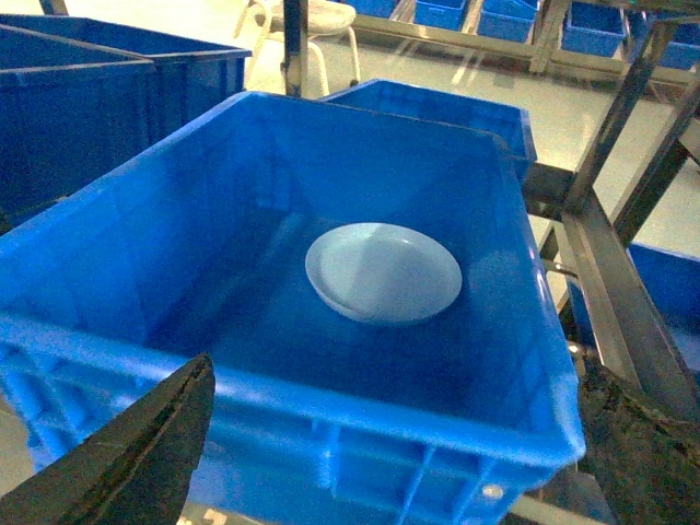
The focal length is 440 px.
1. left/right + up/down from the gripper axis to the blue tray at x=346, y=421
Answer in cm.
left: 1.4, then down: 7.6
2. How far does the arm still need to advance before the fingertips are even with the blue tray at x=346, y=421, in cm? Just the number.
5.1
